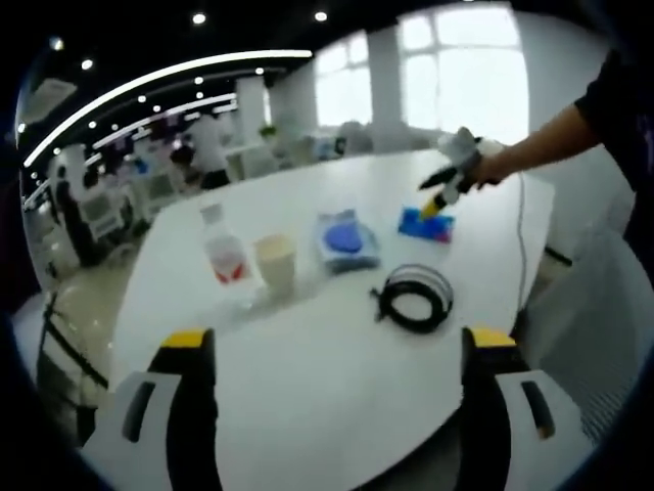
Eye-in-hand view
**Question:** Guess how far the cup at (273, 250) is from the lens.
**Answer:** Approximately 0.326m

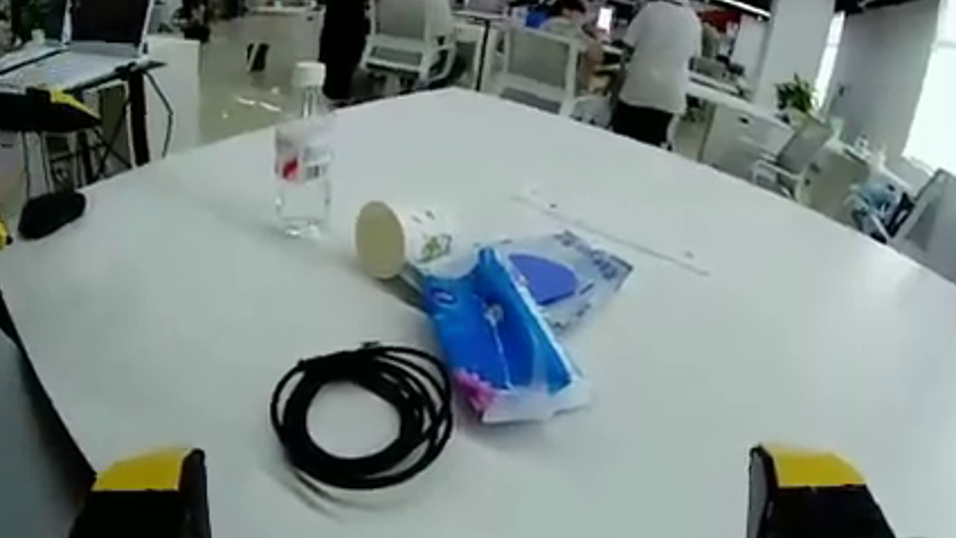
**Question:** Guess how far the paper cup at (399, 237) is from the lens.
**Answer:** Approximately 0.407m

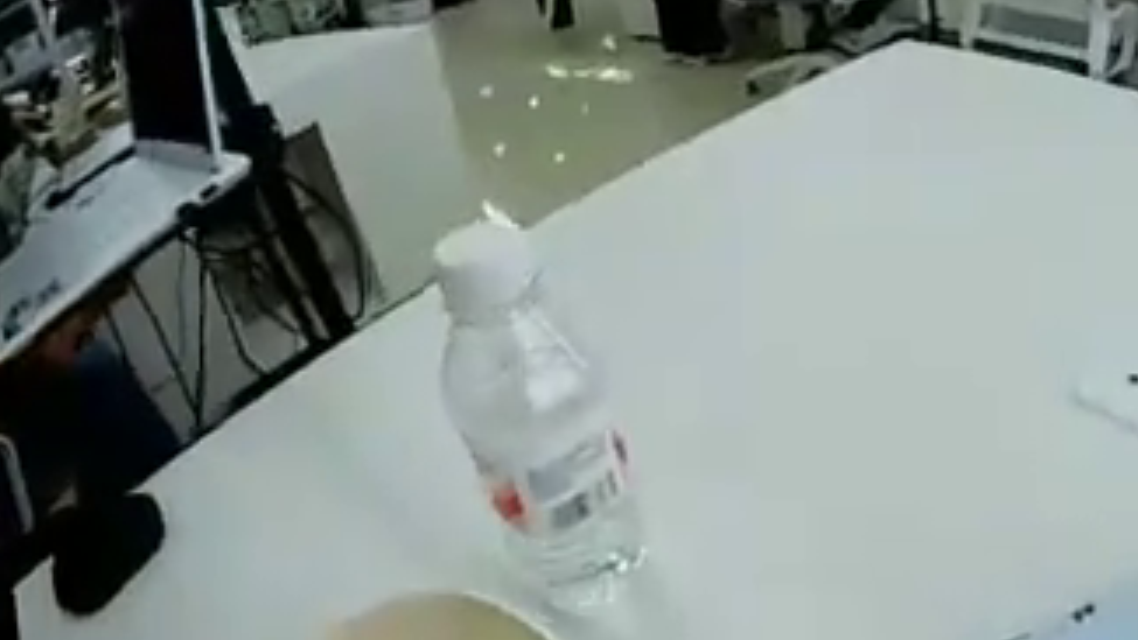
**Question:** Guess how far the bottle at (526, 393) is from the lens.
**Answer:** Approximately 0.250m

